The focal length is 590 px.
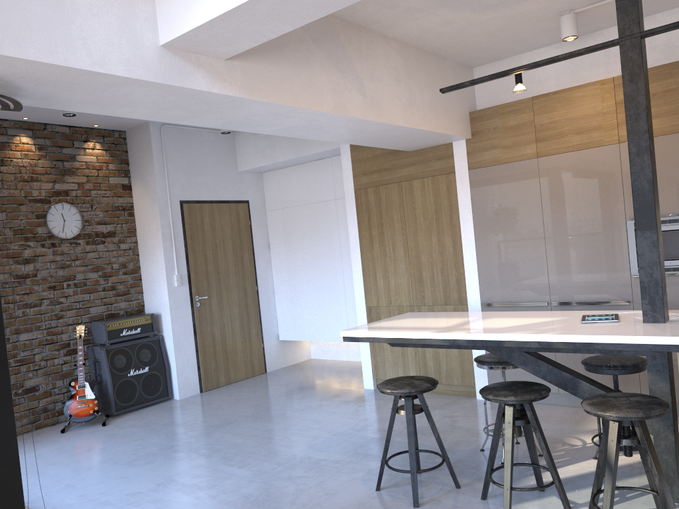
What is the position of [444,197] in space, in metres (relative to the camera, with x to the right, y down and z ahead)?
(0.93, -0.58, 5.19)

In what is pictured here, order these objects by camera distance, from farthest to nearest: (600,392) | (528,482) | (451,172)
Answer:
(451,172) > (528,482) > (600,392)

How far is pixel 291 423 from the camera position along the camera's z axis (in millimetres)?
4983

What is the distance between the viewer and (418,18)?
3806mm

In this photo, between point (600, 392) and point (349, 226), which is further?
point (349, 226)

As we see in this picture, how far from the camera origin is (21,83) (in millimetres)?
2456

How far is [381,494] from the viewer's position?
338 cm

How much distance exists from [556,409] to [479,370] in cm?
73

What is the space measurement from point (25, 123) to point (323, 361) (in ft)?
14.1

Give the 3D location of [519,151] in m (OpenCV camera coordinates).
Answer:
(1.45, -0.90, 4.72)

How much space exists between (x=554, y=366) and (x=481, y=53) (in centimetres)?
265

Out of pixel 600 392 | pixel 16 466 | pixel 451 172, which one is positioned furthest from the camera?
pixel 451 172

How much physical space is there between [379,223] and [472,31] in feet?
6.66

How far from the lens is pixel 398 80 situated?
13.6 feet

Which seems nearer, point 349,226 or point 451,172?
point 451,172

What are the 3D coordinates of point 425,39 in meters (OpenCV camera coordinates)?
(0.62, -1.61, 4.22)

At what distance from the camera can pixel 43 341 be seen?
5.66 meters

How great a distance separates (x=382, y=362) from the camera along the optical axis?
18.9ft

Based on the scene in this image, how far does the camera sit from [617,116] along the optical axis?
425 cm

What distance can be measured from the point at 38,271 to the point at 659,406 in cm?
533

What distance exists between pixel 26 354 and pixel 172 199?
2.09 metres

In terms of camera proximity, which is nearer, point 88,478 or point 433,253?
point 88,478

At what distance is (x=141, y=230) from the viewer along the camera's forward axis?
21.1 feet
